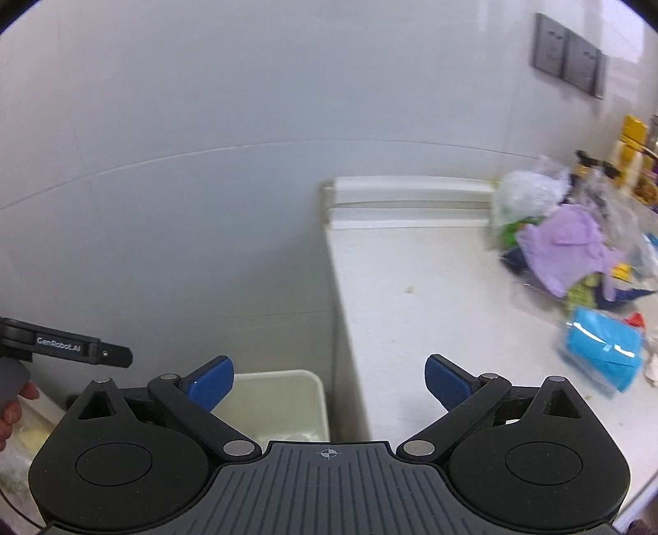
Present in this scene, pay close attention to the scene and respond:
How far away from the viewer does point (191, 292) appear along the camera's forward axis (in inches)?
17.33

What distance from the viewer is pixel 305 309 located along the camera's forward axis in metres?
0.502

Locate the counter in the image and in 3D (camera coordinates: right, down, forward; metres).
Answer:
(411, 313), at (0.076, 0.025, 0.286)

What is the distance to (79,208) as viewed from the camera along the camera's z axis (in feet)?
1.007

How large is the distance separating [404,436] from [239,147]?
0.327 meters

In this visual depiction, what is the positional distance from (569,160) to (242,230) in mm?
532

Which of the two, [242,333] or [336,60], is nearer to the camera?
[336,60]

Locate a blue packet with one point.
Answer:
(601, 350)

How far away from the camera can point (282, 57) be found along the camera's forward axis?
0.827 ft

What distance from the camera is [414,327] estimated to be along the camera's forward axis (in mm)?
273

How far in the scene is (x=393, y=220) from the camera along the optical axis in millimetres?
399

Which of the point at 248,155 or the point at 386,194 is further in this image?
the point at 386,194

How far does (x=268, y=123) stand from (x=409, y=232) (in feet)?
0.720

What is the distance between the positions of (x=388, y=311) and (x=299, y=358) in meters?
0.346

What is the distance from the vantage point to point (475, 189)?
1.267 ft

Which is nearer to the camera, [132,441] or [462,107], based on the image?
[132,441]

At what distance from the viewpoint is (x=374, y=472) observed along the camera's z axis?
0.165 feet

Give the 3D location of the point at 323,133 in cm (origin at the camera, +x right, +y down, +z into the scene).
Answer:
(-0.8, -17.3, 32.0)

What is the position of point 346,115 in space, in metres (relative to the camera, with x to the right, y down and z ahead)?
(0.017, -0.192, 0.309)

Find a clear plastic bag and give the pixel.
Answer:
[522,194]
